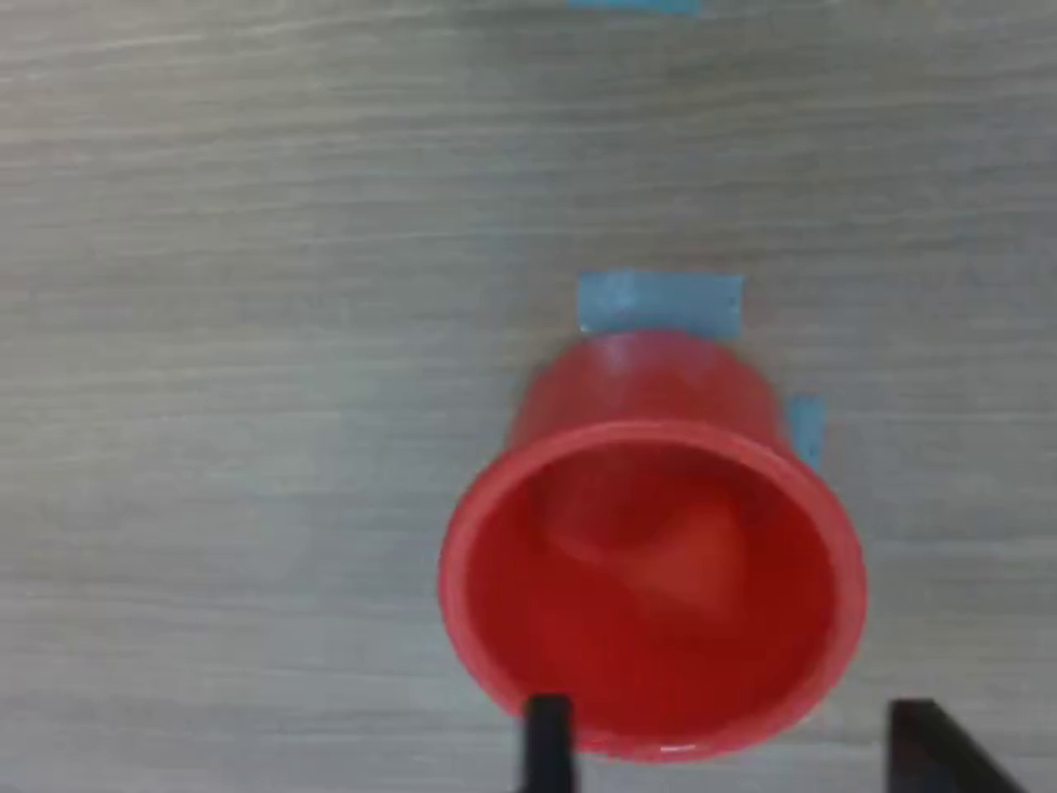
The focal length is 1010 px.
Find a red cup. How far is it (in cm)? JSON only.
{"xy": [648, 562], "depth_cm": 29.9}
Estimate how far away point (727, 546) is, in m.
0.291
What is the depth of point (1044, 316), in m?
0.263
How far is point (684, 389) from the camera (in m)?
0.233
